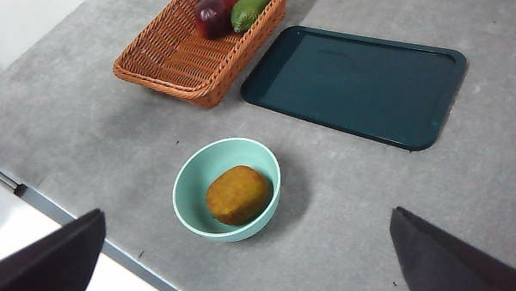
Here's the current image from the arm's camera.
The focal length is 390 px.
Increasing the gripper's distance from the orange fruit requires a lateral move to the right.
If the robot picked up the orange fruit, it would carry it to the dark green rectangular tray at [354, 83] by moving it to the right in the frame.
In image terms, the vertical direction the orange fruit must move to reach the dark green rectangular tray at [354, 83] is up.
